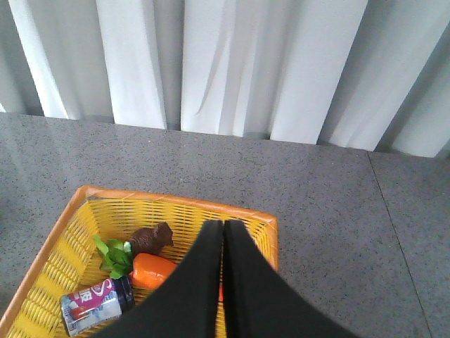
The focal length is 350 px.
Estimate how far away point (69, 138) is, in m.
0.65
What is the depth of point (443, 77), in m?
0.61
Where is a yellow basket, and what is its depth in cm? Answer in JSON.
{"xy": [65, 267], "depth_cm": 44.1}
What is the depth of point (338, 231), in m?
0.57
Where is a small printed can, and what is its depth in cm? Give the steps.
Location: (86, 308)
Endpoints: (91, 287), (104, 321)
Size in the image = √((104 - 91)² + (321 - 287)²) = 36 px
Actual size ≈ 4.1 cm
Distance = focal length · actual size / size in the image = 350 · 4.1 / 36 = 39.9 cm
